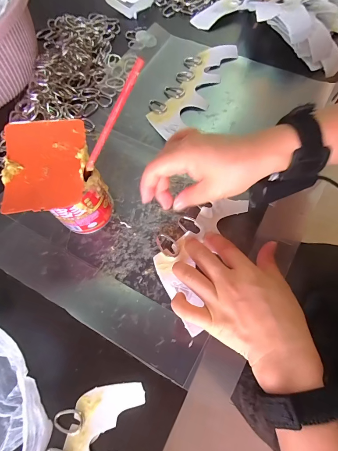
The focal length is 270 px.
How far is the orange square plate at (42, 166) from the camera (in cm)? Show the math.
Edges: (41, 121), (41, 211)
True span: about 9.0 cm
Apparent span = 211 - 121 = 90 px
Depth = focal length * true span / apparent span = 270 * 9.0 / 90 = 27.0 cm
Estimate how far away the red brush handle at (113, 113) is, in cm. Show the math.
Edges: (141, 58), (84, 179)
True span: about 11.5 cm
Apparent span = sqrt((141 - 84)^2 + (179 - 58)^2) = 134 px
Depth = focal length * true span / apparent span = 270 * 11.5 / 134 = 23.2 cm
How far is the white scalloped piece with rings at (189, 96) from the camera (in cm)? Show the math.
Edges: (235, 45), (162, 138)
True span: about 17.2 cm
Apparent span = sqrt((235 - 162)^2 + (138 - 45)^2) = 118 px
Depth = focal length * true span / apparent span = 270 * 17.2 / 118 = 39.4 cm
